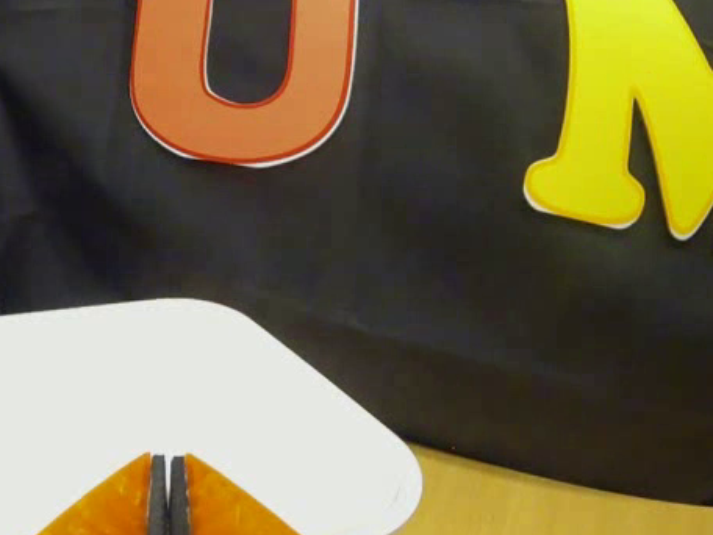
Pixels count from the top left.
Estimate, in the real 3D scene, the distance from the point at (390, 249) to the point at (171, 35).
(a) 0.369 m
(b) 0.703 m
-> a
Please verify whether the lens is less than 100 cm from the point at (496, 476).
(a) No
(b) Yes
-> b
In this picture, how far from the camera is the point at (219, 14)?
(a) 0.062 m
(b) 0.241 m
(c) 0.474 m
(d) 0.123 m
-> c
